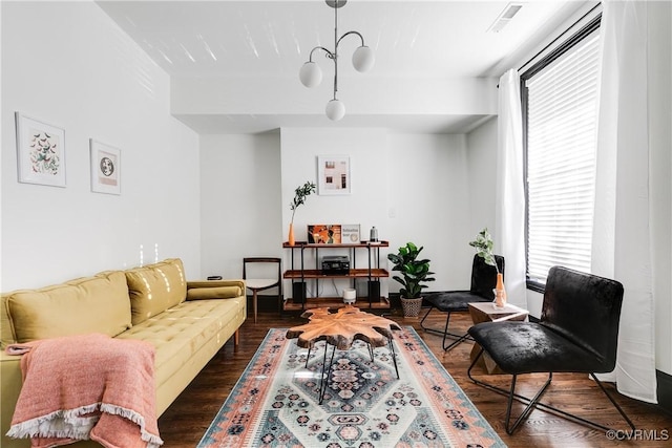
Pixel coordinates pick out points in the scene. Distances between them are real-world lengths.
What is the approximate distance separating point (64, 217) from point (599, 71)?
12.5 ft

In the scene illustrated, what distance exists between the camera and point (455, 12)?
2639 millimetres

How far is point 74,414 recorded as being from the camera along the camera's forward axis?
134 centimetres

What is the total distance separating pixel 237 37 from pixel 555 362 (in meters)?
3.44

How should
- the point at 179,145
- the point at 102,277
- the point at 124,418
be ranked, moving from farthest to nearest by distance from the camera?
the point at 179,145
the point at 102,277
the point at 124,418

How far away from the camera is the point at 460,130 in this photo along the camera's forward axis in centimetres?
451

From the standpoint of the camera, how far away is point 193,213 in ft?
14.4

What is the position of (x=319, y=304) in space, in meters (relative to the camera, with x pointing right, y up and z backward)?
(-0.20, -1.00, -4.02)

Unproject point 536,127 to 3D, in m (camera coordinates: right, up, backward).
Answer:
(1.99, 0.96, -3.25)

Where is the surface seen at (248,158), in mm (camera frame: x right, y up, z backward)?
(-1231, 914, -4586)

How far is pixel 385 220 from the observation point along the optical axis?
4.34 meters

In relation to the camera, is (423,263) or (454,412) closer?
(454,412)

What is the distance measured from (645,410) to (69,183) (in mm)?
3996

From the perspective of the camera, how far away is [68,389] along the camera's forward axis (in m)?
1.36

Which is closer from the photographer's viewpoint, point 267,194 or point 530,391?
point 530,391

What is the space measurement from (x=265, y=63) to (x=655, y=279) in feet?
12.1

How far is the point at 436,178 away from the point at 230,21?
3.19 meters

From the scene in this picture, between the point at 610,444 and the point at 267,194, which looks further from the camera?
the point at 267,194

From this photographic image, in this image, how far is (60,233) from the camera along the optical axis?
7.00 ft

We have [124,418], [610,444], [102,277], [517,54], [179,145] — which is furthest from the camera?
[179,145]

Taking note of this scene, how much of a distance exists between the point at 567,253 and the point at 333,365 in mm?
2197

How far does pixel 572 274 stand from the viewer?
214 centimetres

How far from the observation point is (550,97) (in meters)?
3.03
